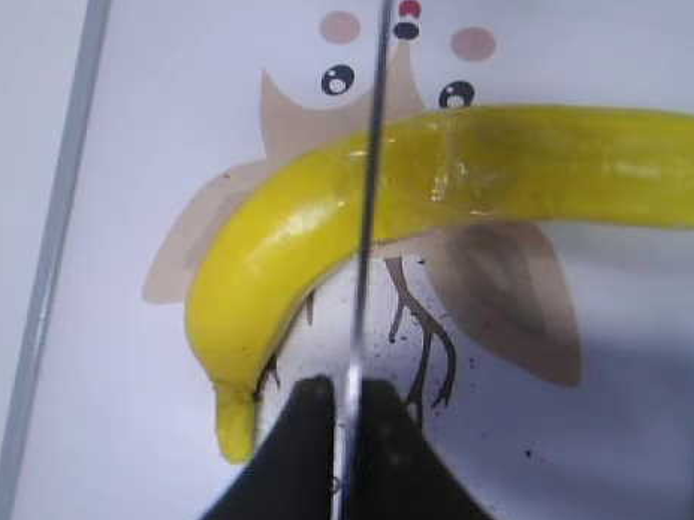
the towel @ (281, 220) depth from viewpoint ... No towel in this image.
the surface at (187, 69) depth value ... 0.236 m.
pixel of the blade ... (371, 157)
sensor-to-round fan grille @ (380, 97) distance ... Can't see any round fan grille.
